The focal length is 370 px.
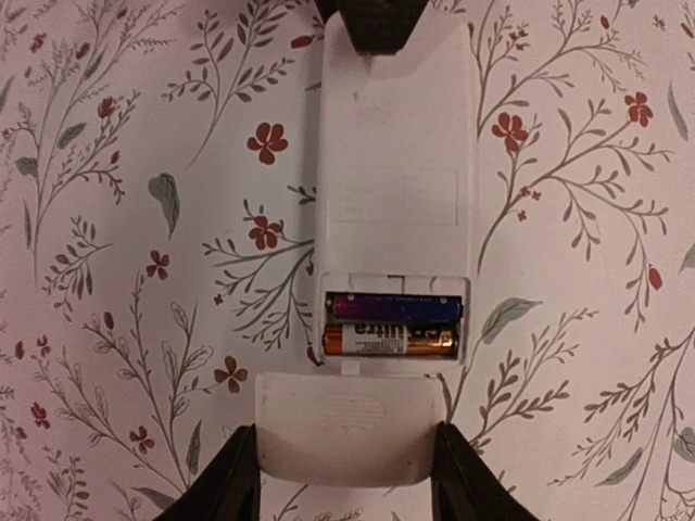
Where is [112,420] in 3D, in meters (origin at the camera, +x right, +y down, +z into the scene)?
(-0.112, 0.080, 0.142)

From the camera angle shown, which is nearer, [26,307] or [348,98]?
[348,98]

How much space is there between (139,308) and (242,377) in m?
0.06

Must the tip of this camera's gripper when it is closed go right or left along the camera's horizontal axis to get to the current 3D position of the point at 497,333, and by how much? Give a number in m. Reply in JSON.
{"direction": "right", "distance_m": 0.057}

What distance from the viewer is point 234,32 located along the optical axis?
14.3cm

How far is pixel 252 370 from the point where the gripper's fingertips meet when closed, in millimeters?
57

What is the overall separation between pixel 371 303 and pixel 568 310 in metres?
0.08

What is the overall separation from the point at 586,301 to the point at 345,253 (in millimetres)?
98

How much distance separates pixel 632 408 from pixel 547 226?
94 mm

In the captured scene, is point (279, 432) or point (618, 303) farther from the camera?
point (618, 303)

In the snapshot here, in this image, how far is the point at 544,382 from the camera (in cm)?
12.6

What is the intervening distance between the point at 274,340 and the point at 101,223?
9.8 centimetres

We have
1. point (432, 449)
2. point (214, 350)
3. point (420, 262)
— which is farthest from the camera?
point (214, 350)

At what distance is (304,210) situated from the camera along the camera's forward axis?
5.39 inches

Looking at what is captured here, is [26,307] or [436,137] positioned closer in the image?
[436,137]

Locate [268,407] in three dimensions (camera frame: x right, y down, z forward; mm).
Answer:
(-20, 40, 90)

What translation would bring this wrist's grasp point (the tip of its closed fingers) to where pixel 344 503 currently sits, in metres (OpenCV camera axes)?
(0.000, 0.051, 0.038)

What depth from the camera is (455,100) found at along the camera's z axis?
0.12 m

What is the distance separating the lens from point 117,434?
14.2 cm

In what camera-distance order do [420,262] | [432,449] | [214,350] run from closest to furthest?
[432,449], [420,262], [214,350]

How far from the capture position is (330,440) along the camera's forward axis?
0.09 m

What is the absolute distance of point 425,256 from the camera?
117mm

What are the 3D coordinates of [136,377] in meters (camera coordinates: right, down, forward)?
(-0.093, 0.055, 0.141)

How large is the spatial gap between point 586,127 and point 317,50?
118 mm

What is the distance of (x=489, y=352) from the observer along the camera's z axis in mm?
128

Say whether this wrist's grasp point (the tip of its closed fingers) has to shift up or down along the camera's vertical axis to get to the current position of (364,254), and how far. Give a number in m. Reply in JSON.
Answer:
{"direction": "up", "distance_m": 0.053}

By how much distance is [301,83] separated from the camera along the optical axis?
13.9 cm
